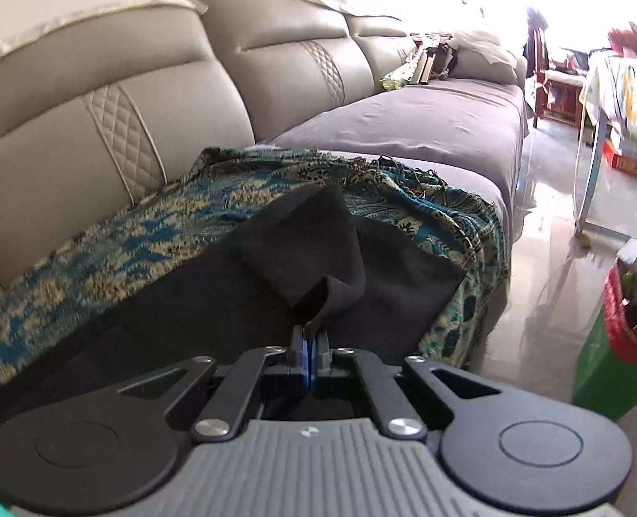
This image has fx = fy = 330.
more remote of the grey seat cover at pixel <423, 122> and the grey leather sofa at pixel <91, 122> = the grey seat cover
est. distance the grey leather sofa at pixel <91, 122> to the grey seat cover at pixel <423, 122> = 26.8 inches
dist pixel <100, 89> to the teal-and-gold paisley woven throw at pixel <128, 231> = 13.3 inches
